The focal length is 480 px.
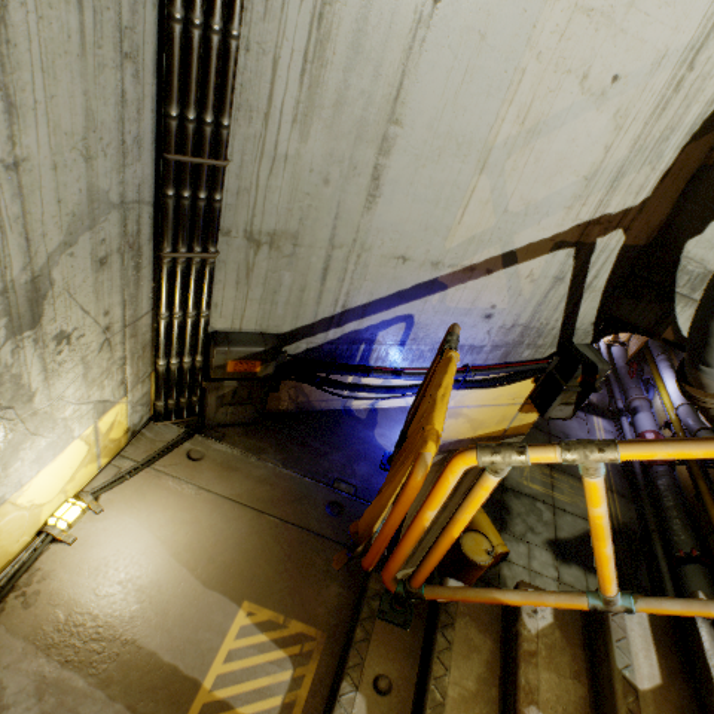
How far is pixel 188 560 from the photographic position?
300 centimetres

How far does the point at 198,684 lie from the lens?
251cm

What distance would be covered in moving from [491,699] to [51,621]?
2313 millimetres

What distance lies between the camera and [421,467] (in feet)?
7.60

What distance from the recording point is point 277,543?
127 inches

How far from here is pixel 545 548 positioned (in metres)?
11.2

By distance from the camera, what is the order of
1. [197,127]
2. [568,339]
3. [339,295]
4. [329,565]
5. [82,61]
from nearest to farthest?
[82,61], [197,127], [329,565], [339,295], [568,339]

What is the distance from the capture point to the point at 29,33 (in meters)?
1.71

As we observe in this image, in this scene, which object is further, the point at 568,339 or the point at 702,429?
the point at 702,429

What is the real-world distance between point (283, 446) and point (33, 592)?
1.73 metres

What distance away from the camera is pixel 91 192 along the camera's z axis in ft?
7.42

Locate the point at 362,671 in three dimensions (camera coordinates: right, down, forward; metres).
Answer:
(0.04, 1.69, 2.51)

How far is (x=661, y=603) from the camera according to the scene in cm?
216

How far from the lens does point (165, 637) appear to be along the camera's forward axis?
8.70 ft

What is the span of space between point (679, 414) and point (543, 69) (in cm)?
1455

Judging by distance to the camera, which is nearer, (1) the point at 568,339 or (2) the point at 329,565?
(2) the point at 329,565

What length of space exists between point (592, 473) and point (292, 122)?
2.34 m

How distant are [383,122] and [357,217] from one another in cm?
60

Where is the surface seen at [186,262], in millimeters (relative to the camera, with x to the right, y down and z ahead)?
(-1001, -560, 2976)

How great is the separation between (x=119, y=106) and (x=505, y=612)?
3.25 m

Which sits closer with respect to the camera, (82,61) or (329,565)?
(82,61)

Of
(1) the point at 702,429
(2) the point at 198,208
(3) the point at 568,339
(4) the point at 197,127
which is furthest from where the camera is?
(1) the point at 702,429

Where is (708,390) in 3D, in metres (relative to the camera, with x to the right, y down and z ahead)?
(3.13, 0.30, 3.94)
